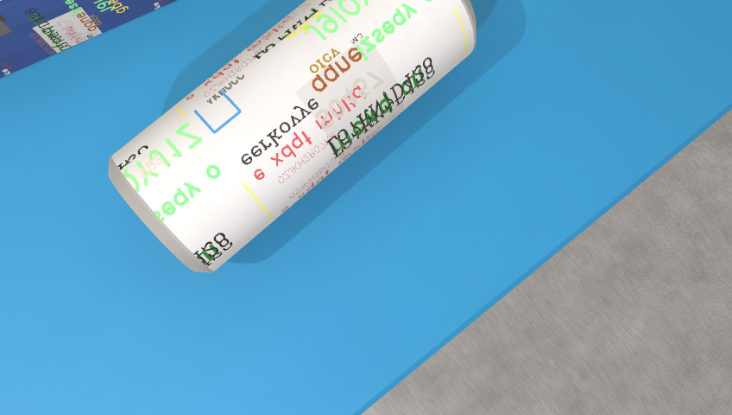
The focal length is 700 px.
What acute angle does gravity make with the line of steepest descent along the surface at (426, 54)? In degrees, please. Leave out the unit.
36
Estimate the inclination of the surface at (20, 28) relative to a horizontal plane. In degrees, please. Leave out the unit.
90
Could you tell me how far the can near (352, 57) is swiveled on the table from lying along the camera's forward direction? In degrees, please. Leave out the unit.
50
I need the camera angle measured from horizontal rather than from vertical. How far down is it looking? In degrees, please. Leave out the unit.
77
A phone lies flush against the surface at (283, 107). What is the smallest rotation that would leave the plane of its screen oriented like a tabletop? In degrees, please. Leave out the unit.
17
